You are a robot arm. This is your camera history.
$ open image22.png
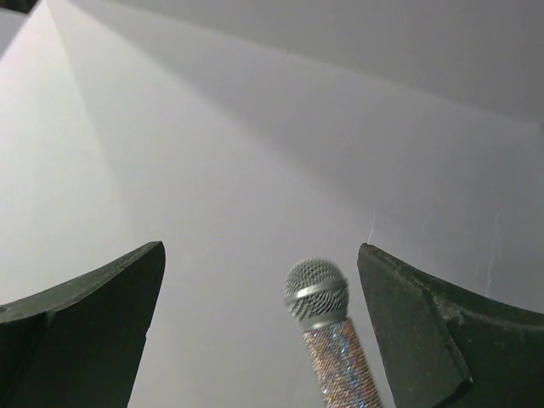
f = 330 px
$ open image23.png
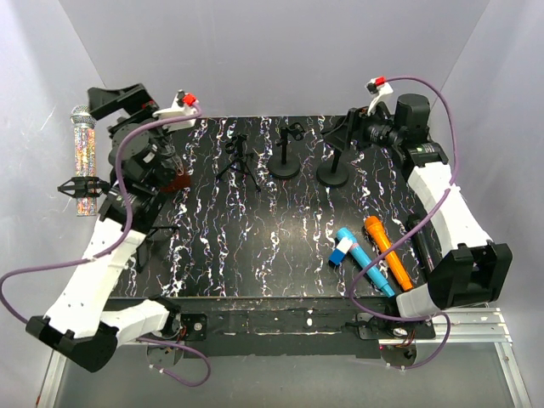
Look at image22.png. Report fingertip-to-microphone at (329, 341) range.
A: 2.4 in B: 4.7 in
B: 4.7 in
